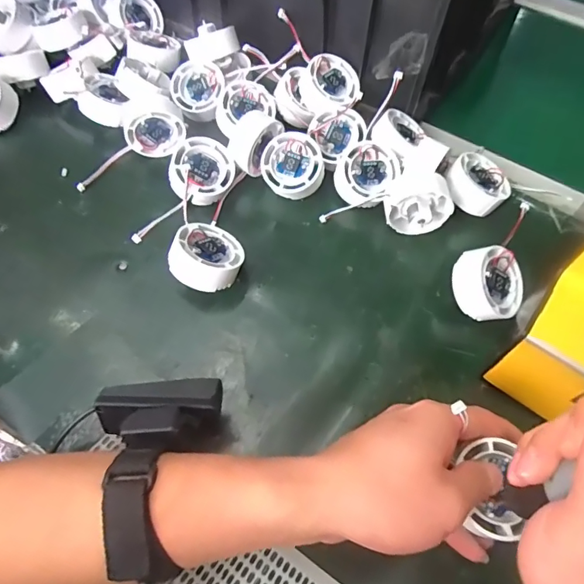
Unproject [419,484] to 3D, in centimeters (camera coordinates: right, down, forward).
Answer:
(6.1, 9.1, 22.7)

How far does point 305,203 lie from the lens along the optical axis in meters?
0.43

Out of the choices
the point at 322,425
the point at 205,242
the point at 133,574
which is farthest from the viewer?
the point at 205,242

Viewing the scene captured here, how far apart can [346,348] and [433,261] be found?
11.8cm

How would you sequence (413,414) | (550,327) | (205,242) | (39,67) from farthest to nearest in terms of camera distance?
1. (39,67)
2. (205,242)
3. (550,327)
4. (413,414)

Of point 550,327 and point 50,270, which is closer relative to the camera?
point 550,327

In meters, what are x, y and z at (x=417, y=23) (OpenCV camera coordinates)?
(0.121, -0.258, 0.437)

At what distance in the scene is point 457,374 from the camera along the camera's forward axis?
1.141ft

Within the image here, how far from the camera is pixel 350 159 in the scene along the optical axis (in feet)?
1.33

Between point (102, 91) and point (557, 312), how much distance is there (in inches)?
17.11

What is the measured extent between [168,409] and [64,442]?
9.4cm

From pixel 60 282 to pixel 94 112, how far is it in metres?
0.18

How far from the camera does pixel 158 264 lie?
1.255 ft

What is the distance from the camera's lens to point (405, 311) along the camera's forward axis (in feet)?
1.21

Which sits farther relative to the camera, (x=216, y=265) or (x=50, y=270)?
(x=50, y=270)

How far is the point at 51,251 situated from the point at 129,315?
95 millimetres

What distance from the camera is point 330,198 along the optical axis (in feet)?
1.40

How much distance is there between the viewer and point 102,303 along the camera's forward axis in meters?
0.37

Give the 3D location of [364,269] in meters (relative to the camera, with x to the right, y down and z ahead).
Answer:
(0.061, -0.019, 0.392)

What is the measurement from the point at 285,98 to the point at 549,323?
312 millimetres

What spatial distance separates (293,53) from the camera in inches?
17.85

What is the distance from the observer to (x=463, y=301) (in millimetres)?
352

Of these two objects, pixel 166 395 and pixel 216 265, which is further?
pixel 216 265
